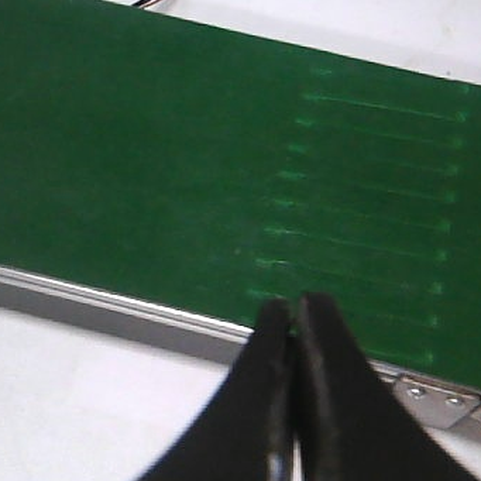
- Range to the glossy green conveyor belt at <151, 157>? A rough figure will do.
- 320mm.
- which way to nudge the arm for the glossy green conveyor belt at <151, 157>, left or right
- Left.
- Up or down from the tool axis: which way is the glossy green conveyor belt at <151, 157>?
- Down.
